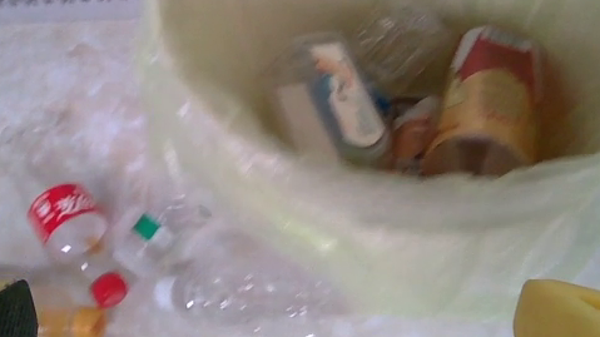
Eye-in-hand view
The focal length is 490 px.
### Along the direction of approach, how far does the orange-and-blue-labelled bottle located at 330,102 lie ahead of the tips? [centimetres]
23.9 cm

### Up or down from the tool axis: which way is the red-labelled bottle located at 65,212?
down

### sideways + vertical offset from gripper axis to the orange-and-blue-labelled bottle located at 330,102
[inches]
right: 1.6 in, down: 2.5 in

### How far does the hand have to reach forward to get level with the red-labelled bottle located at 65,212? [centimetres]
31.8 cm

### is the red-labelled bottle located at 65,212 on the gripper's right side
no

